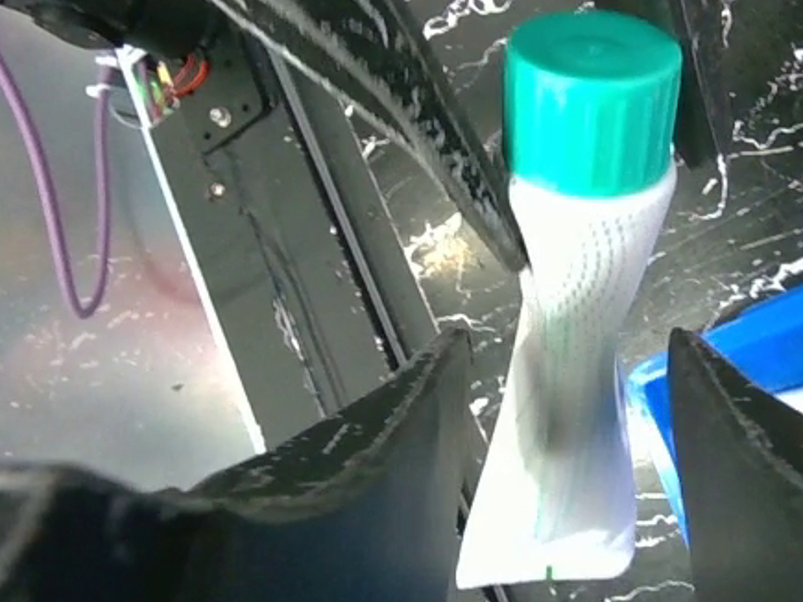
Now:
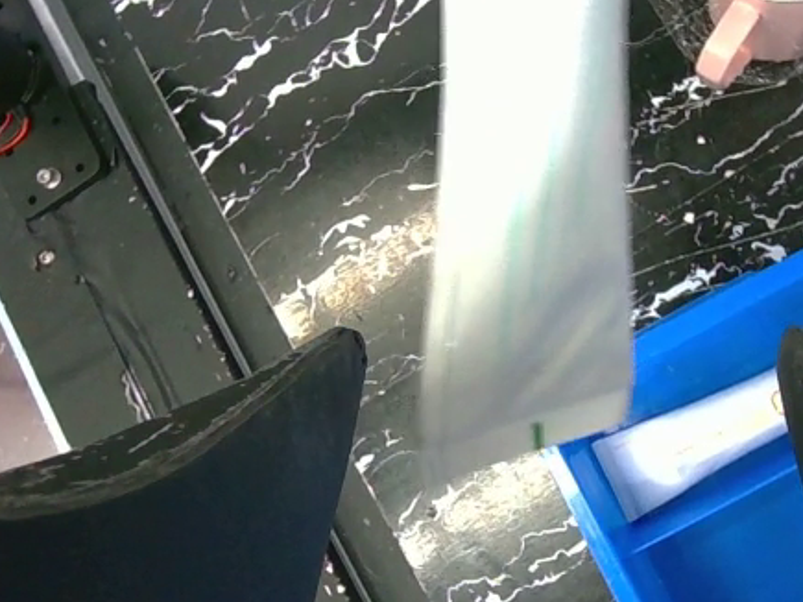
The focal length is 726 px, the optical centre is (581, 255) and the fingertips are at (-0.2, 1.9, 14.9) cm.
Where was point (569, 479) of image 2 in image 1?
[664, 452]
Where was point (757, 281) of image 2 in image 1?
out of view
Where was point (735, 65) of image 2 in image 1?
out of view
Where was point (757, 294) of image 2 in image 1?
out of view
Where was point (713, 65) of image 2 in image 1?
out of view
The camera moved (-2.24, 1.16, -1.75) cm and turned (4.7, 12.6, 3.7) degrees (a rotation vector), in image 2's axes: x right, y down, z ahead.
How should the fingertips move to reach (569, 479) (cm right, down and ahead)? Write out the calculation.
Match in image 1: (664, 452)
Lens distortion: small
Corrected for the turn = (664, 452) rotated by (-4.7, -12.6, -3.7) degrees = (519, 516)
Parallax in x = 519 − 569 = -50 px
Pixels from centre = 519 − 581 = -62 px
Depth = (focal length × move right − pixels from centre × move ahead) ÷ parallax = (726 × (-2.24) − (-62) × (-1.75)) ÷ (-50) = (-1626.24 − 108.5) ÷ (-50) = -1734.74 ÷ (-50) = 34.7 cm
Right of the camera = (x − centre x) × depth ÷ focal length = (569 − 581) × 34.7 ÷ 726 = -0.6 cm
Down from the camera = (y − centre y) × depth ÷ focal length = (479 − 255) × 34.7 ÷ 726 = 10.7 cm
Offset = (right, down, depth) − fingertips = (-0.6, 10.7, 34.7) − (-0.2, 1.9, 14.9) = (-0.4, 8.8, 19.8) cm
Between the fingers? no
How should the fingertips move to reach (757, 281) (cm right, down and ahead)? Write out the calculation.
Match in image 1: out of view, so can't triangulate
Depth by eye ≈ 35.1 cm
Right of the camera = (x − centre x) × depth ÷ focal length = (757 − 581) × 35.1 ÷ 726 = 8.5 cm
Down from the camera = (y − centre y) × depth ÷ focal length = (281 − 255) × 35.1 ÷ 726 = 1.3 cm
Offset = (right, down, depth) − fingertips = (8.5, 1.3, 35.1) − (-0.2, 1.9, 14.9) = (8.7, -0.6, 20.2) cm
Between the fingers? no
